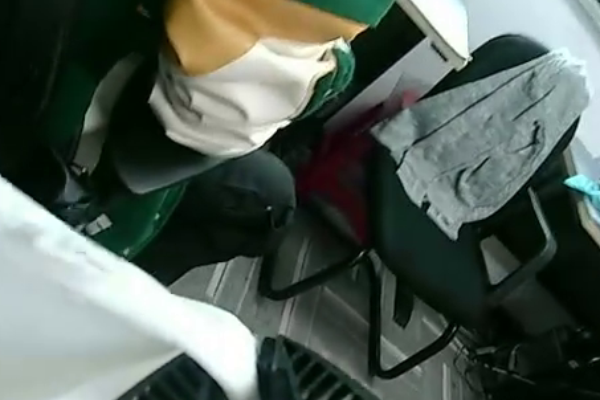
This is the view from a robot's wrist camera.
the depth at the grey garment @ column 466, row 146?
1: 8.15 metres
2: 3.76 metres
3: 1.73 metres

3

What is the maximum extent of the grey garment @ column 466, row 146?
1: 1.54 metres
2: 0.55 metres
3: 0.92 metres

2

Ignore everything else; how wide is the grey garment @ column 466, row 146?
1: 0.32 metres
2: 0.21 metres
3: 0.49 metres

1

